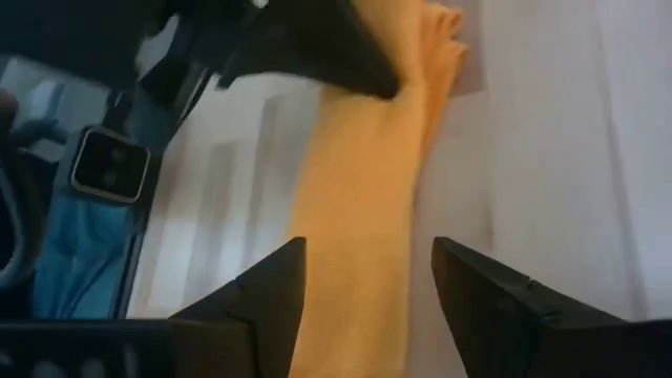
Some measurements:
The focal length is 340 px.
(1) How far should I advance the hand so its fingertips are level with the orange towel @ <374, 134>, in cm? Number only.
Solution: 5.9
